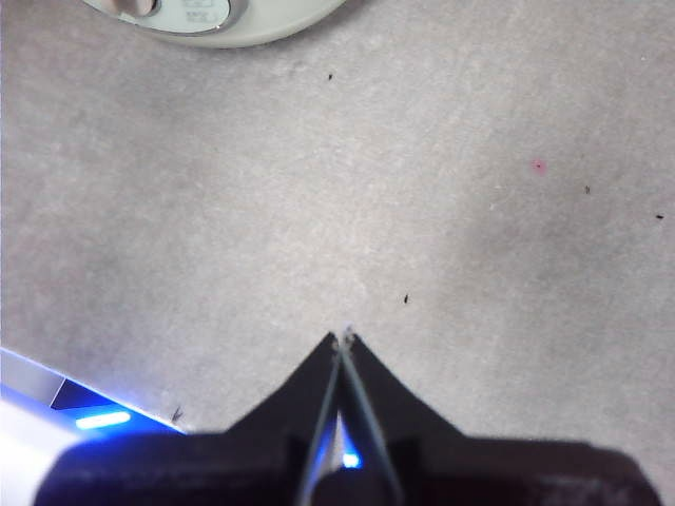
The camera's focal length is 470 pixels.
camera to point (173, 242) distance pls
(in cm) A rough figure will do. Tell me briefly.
The distance from the camera to point (173, 242) is 32cm.

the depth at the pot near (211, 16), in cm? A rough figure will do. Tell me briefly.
In camera coordinates, the pot near (211, 16) has a depth of 27cm.

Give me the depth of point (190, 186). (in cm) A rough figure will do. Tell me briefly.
The depth of point (190, 186) is 33cm.

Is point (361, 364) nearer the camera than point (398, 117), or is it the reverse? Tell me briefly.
Depth-wise, of point (361, 364) and point (398, 117), the nearer is point (361, 364).

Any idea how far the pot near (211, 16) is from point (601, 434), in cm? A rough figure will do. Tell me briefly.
Straight-line distance, the pot near (211, 16) to point (601, 434): 35cm.

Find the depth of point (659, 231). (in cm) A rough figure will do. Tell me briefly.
Point (659, 231) has a depth from the camera of 33cm.

